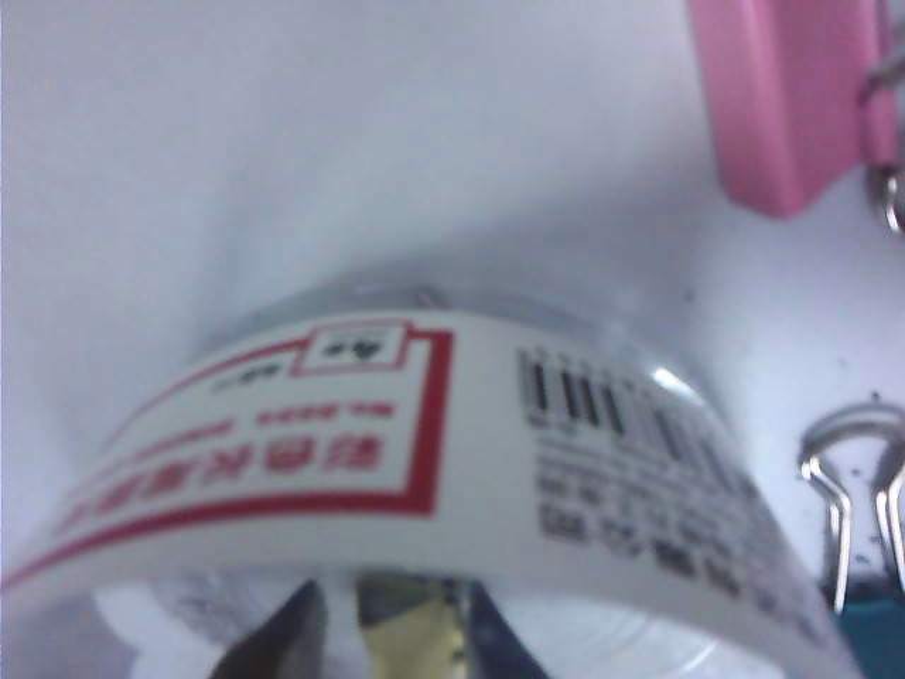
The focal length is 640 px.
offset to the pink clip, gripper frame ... right by 42 mm, up by 67 mm, forward by 5 mm
